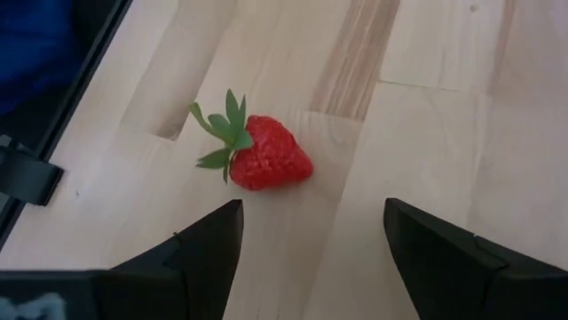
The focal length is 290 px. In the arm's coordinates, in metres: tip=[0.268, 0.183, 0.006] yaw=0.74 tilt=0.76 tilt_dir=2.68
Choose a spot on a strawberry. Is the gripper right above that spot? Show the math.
Strawberry: pixel (261, 156)
Spot straight below the gripper: (322, 217)
Gap right in the picture ≈ -0.019 m
Gap up in the picture ≈ 0.021 m
Picture right, in the arm's axes = (cos(yaw), sin(yaw)) = (cos(0.74), sin(0.74)) = (0.738, 0.674)
Picture up, in the arm's axes = (-sin(yaw), cos(yaw)) = (-0.674, 0.738)
Move = gap right × picture right + gap up × picture up = -0.019 × (0.738, 0.674) + 0.021 × (-0.674, 0.738) = (-0.028, 0.003) m
Target = tip + move = (0.268, 0.183) + (-0.028, 0.003) = (0.240, 0.186) m
Length of the move = √((-0.028)² + 0.003²) = 0.028 m
Lined up (within 0.02 m)? 0.028 ≥ 0.02, so no
